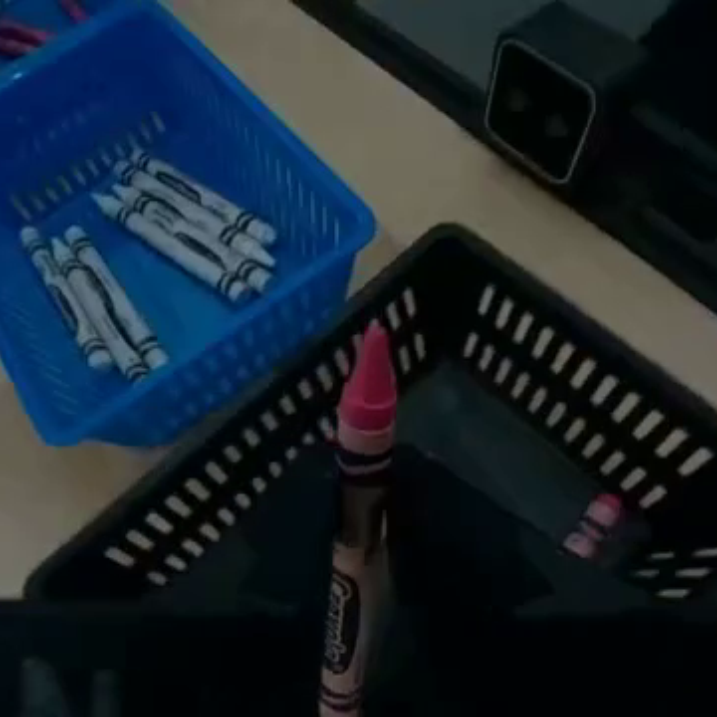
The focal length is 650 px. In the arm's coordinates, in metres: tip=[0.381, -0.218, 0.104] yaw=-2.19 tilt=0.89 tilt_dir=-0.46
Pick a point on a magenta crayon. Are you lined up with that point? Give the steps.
Magenta crayon: pixel (359, 496)
Spot straight below the gripper: (364, 476)
Gap right in the image ≈ 0.000 m
Gap up in the image ≈ -0.005 m
Image right, in the arm's axes = (cos(yaw), sin(yaw)) = (cos(-2.19), sin(-2.19)) = (-0.580, -0.814)
Image up, in the arm's axes = (-sin(yaw), cos(yaw)) = (0.814, -0.580)
Move = gap right × image right + gap up × image up = 0.000 × (-0.580, -0.814) + (-0.005) × (0.814, -0.580) = (-0.004, 0.003) m
Goal = tip + move = (0.381, -0.218) + (-0.004, 0.003) = (0.377, -0.215) m
Distance to move = √((-0.004)² + 0.003²) = 0.005 m
Lined up (within 0.02 m)? 0.005 < 0.02, so yes
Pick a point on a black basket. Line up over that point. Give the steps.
Black basket: pixel (620, 469)
Spot straight below the gripper: (364, 476)
Gap right in the image ≈ 0.064 m
Gap up in the image ≈ 0.029 m
Image right, in the arm's axes = (cos(yaw), sin(yaw)) = (cos(-2.19), sin(-2.19)) = (-0.580, -0.814)
Image up, in the arm's axes = (-sin(yaw), cos(yaw)) = (0.814, -0.580)
Move = gap right × image right + gap up × image up = 0.064 × (-0.580, -0.814) + 0.029 × (0.814, -0.580) = (-0.014, -0.069) m
Goal = tip + move = (0.381, -0.218) + (-0.014, -0.069) = (0.367, -0.287) m
Distance to move = √((-0.014)² + (-0.069)²) = 0.070 m
Lined up before the move (within 0.02 m)? 0.070 ≥ 0.02, so no
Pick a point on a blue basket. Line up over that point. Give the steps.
Blue basket: pixel (259, 170)
Spot straight below the gripper: (364, 476)
Gap right in the image ≈ -0.039 m
Gap up in the image ≈ 0.143 m
Image right, in the arm's axes = (cos(yaw), sin(yaw)) = (cos(-2.19), sin(-2.19)) = (-0.580, -0.814)
Image up, in the arm's axes = (-sin(yaw), cos(yaw)) = (0.814, -0.580)
Move = gap right × image right + gap up × image up = -0.039 × (-0.580, -0.814) + 0.143 × (0.814, -0.580) = (0.139, -0.051) m
Goal = tip + move = (0.381, -0.218) + (0.139, -0.051) = (0.520, -0.269) m
Distance to move = √(0.139² + (-0.051)²) = 0.148 m
Lined up before the move (within 0.02 m)? 0.148 ≥ 0.02, so no
